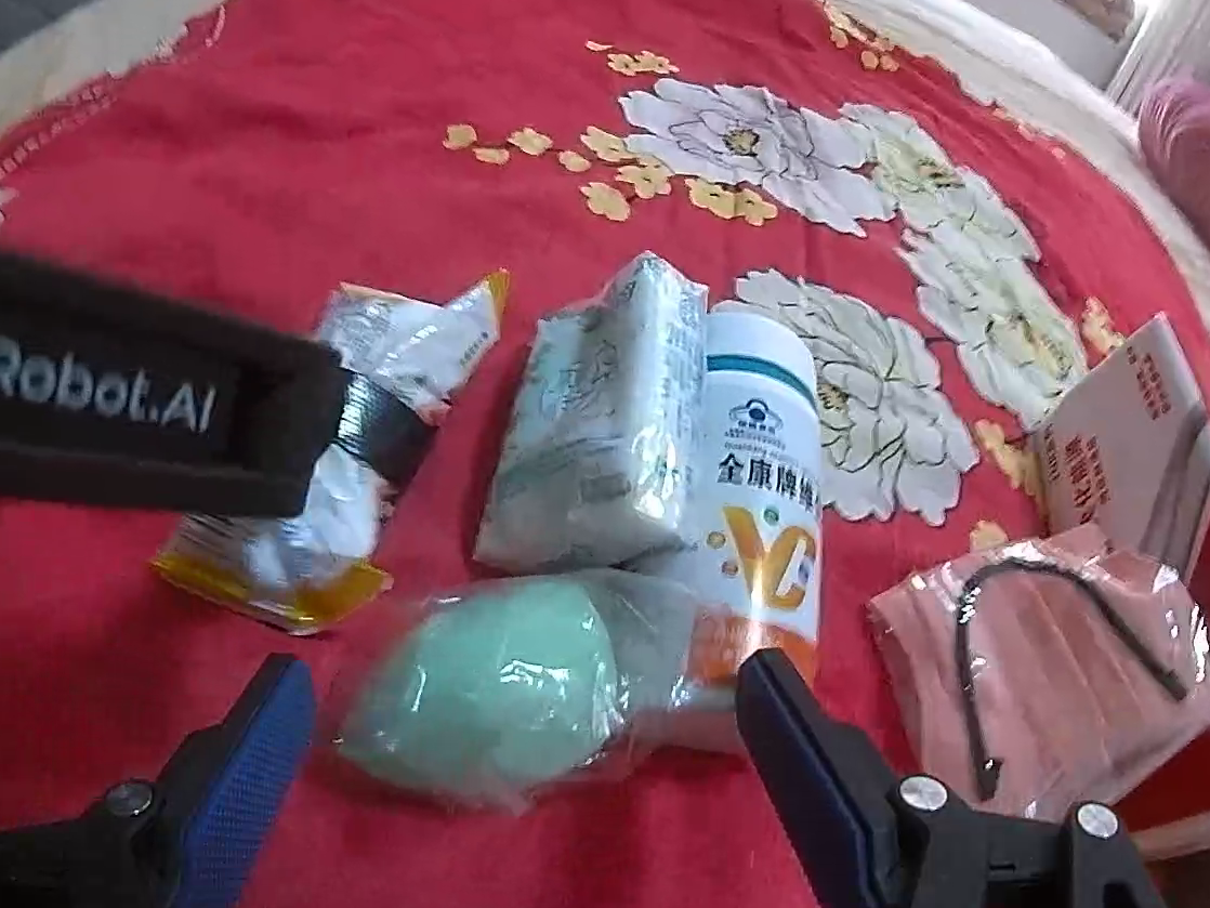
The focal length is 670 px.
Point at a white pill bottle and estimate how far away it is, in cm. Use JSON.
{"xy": [750, 563], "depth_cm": 13.3}
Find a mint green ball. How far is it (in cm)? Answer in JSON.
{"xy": [497, 695], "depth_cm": 11.3}
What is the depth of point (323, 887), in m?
0.114
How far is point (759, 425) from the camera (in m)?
0.151
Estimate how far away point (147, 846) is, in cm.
6.6
